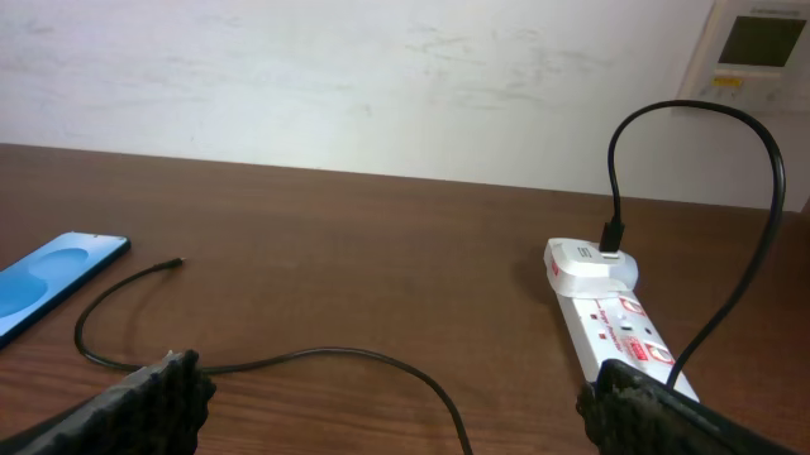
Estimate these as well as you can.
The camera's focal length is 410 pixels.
> how much to nudge the hand left or right for the phone located at (41, 279)
[m] No need to be exact.
left by 0.32
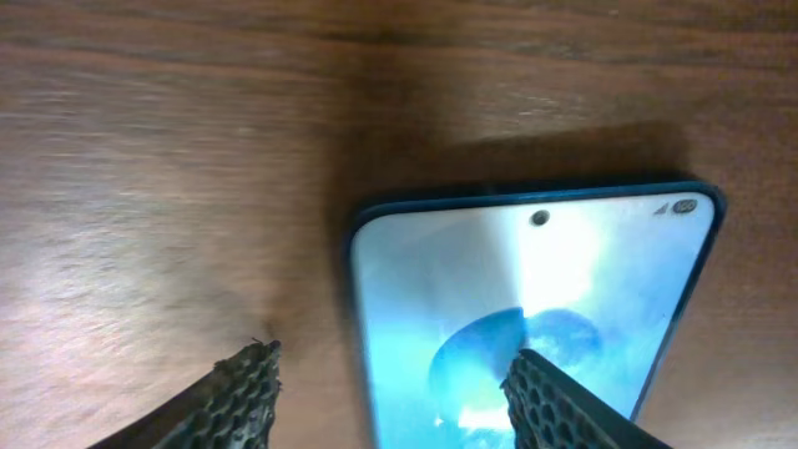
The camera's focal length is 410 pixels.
> how much to nudge the hand left or right for the phone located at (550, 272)
[m] No need to be exact.
right by 0.03
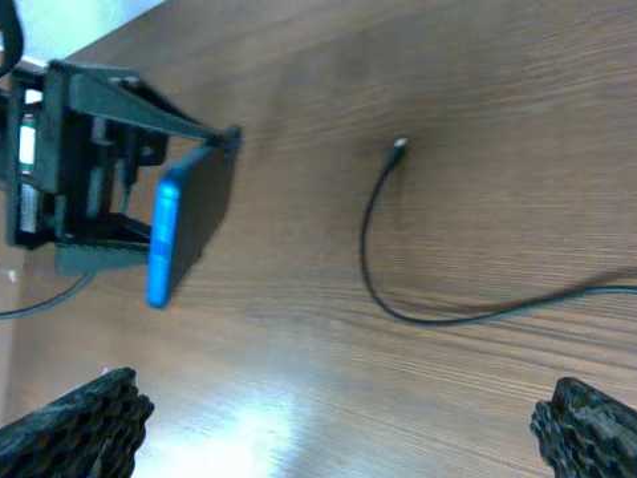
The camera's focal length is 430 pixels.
> how much to nudge the hand left or right for the phone
[m] No need to be exact.
left by 0.08
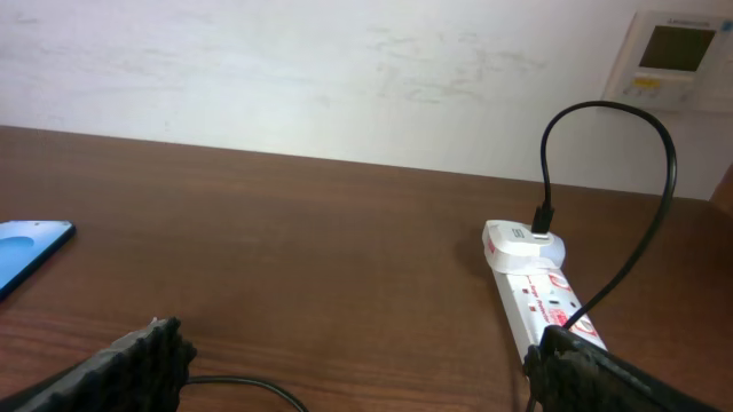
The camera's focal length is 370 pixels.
> how much to nudge the hand left or right for the phone
[m] No need to be exact.
left by 0.33
